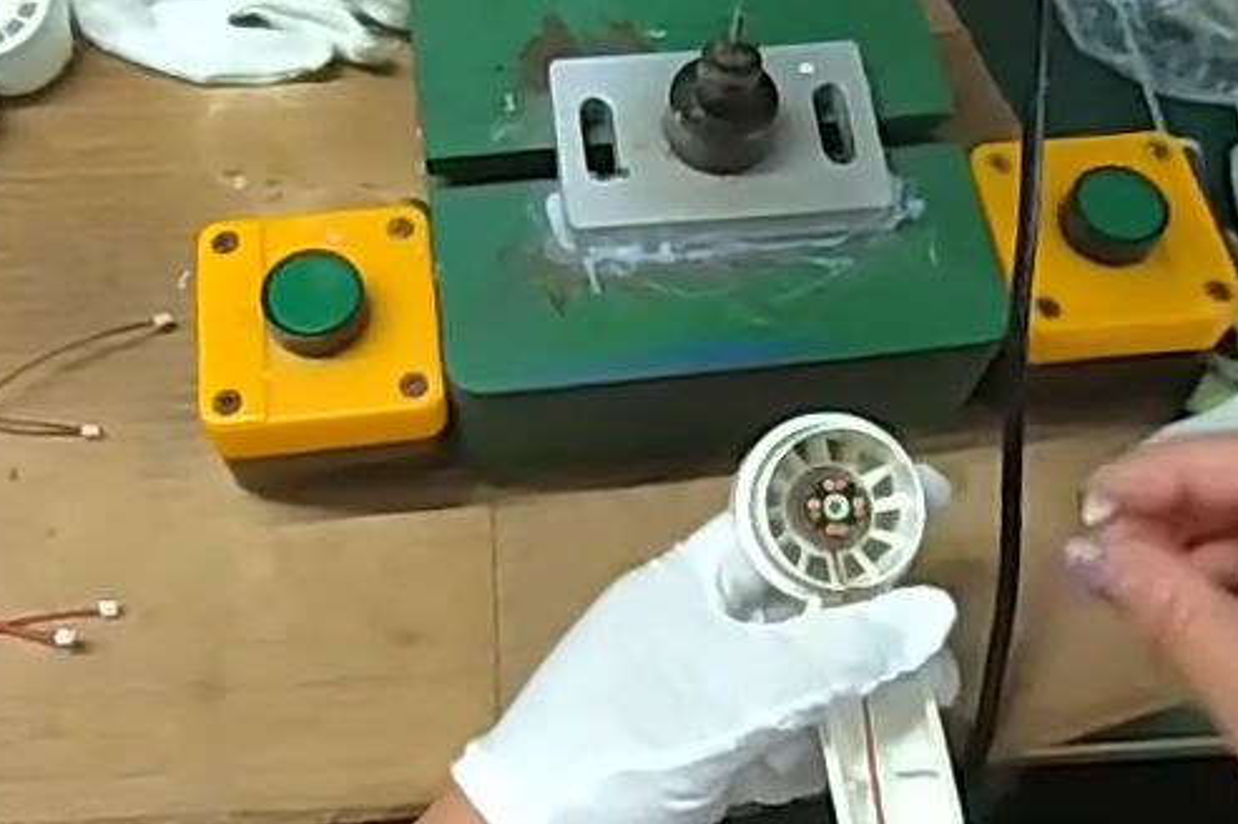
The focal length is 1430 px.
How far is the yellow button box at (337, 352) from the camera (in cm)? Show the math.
Edges: (321, 211), (321, 460)
Actual span ≈ 7.4 cm
Span in pixels = 460 − 211 = 249 px
Depth = focal length × actual span / span in pixels = 1430 × 7.4 / 249 = 42.5 cm
